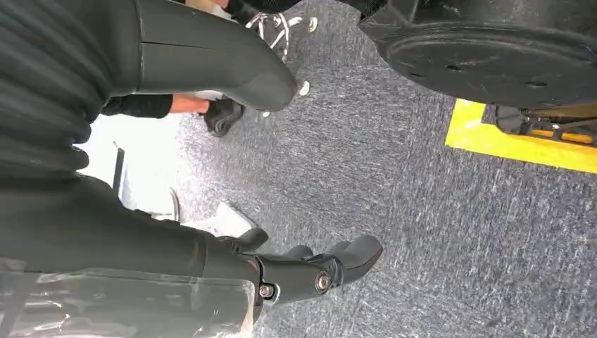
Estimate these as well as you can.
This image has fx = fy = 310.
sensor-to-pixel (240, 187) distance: 134.7 centimetres
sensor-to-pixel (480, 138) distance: 66.5 centimetres
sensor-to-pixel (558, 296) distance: 55.2 centimetres
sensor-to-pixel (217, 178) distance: 150.7 centimetres
